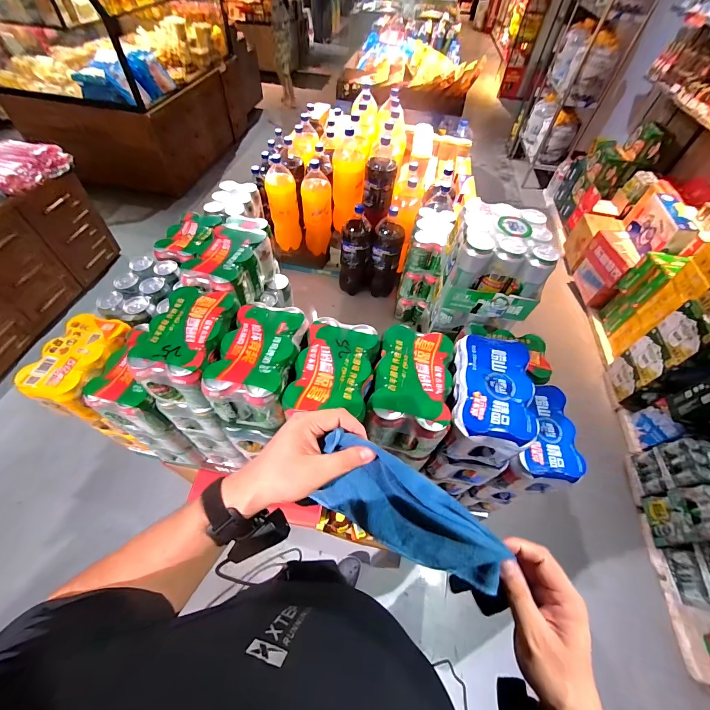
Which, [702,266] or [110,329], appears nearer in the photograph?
[110,329]

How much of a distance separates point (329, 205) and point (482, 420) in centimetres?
101.6

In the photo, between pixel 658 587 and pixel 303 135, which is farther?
pixel 658 587

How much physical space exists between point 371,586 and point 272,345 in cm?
146.2

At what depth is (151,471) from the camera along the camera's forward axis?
1.914 meters

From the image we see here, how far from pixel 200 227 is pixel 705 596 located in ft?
8.190

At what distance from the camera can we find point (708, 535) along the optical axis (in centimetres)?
142.1

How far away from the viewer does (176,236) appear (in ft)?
2.919

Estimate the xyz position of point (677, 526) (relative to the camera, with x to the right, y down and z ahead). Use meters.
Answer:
(1.581, 0.841, 1.569)

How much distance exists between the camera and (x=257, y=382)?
0.503 m

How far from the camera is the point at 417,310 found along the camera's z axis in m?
1.185

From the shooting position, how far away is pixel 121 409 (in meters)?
0.597

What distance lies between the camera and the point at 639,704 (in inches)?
52.76

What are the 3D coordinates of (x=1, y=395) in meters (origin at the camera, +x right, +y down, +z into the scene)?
(-2.101, 0.240, 1.903)

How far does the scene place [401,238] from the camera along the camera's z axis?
108.4 centimetres

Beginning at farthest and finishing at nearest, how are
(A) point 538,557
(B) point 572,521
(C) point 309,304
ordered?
(B) point 572,521, (C) point 309,304, (A) point 538,557

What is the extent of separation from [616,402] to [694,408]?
56.8 cm

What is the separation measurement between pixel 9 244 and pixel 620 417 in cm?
400.0

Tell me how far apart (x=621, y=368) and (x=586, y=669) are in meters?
2.536

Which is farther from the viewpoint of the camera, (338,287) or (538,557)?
(338,287)

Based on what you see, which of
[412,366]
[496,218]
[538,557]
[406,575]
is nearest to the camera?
[538,557]

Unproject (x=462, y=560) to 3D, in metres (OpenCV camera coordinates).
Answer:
(0.119, 0.228, 0.356)

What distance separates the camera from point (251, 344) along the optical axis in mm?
539
